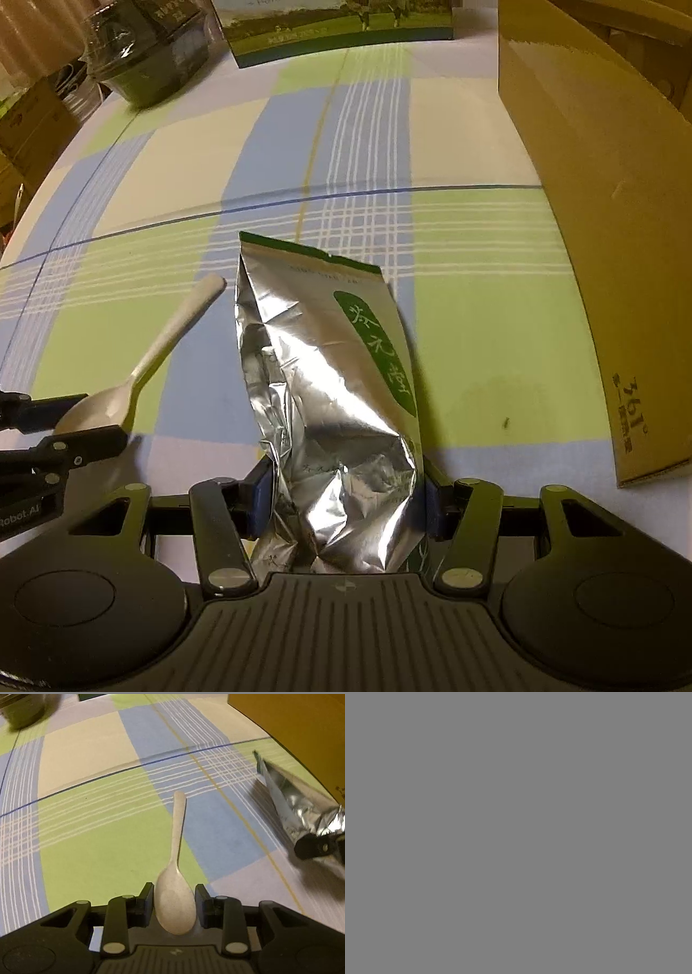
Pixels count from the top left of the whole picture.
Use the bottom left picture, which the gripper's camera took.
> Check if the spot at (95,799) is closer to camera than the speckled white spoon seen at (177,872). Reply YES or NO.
NO
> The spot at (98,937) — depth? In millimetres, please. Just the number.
153
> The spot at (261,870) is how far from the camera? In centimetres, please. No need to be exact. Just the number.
19
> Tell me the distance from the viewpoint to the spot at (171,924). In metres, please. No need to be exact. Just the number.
0.15
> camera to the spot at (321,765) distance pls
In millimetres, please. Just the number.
252
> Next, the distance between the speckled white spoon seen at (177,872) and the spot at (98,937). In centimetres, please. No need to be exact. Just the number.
9
